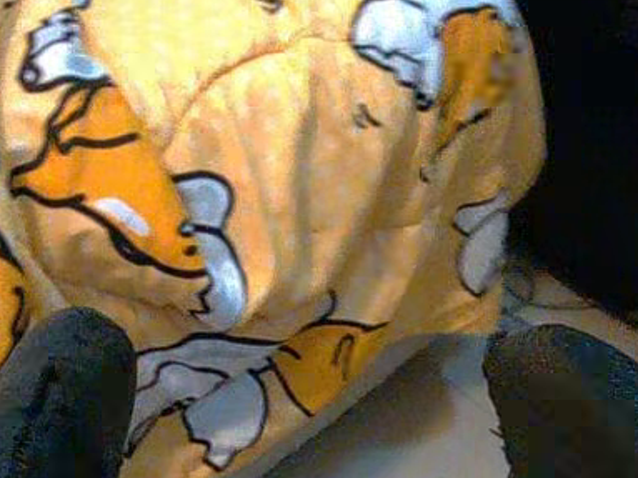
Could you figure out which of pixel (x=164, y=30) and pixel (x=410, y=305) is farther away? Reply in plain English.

When pixel (x=164, y=30) and pixel (x=410, y=305) are compared by camera distance, the farther is pixel (x=410, y=305).

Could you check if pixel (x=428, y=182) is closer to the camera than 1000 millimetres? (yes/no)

Yes

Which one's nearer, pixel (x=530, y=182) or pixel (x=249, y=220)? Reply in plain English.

Depth-wise, of pixel (x=530, y=182) and pixel (x=249, y=220), the nearer is pixel (x=249, y=220).

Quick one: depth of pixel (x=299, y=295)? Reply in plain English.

Measured from the camera, pixel (x=299, y=295) is 553 millimetres away.

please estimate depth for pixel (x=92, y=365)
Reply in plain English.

The distance from the camera to pixel (x=92, y=365) comes out to 86 millimetres.

